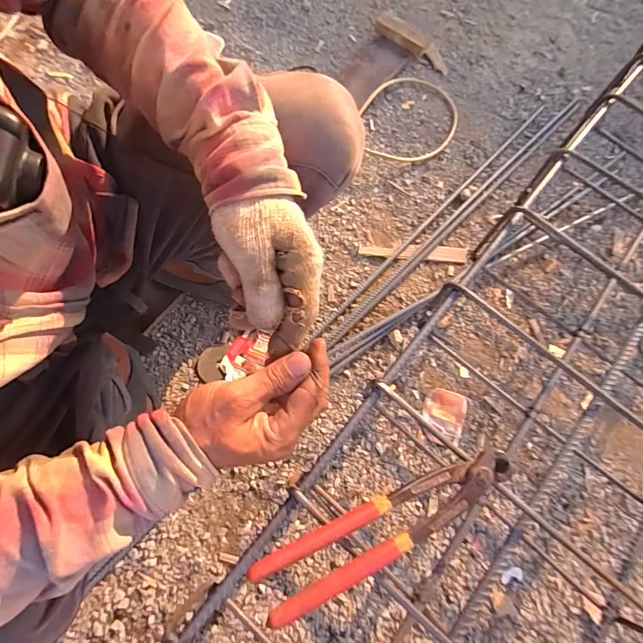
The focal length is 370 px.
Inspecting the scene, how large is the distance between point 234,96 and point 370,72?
753 mm

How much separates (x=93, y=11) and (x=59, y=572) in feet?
1.140

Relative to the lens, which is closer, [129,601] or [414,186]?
[129,601]

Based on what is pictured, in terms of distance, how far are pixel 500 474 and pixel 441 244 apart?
0.530m

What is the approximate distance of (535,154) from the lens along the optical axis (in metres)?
0.832

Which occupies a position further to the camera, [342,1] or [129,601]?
[342,1]

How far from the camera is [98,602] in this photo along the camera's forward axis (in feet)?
1.672

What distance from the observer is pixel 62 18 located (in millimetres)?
251

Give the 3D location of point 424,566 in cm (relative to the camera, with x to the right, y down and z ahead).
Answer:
(15.1, 36.1, 55.3)

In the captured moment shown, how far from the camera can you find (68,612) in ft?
0.964

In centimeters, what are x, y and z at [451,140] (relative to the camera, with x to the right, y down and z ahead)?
(29.2, -40.6, 84.0)

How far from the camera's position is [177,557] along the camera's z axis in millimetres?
539

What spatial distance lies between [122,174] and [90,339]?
17.8cm

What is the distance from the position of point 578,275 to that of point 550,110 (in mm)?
424

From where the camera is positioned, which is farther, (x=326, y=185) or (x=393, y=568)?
(x=393, y=568)

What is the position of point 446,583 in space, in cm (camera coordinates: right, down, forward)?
(18.3, 38.2, 54.5)

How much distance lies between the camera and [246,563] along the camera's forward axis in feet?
0.972

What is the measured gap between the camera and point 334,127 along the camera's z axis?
324 mm

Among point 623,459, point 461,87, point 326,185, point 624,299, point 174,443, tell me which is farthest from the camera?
point 461,87

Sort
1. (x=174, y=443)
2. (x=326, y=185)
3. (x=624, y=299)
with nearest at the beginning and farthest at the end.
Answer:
(x=174, y=443), (x=326, y=185), (x=624, y=299)

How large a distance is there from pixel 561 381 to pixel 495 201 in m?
0.392

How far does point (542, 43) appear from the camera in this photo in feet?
3.111

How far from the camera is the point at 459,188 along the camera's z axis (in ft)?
2.582
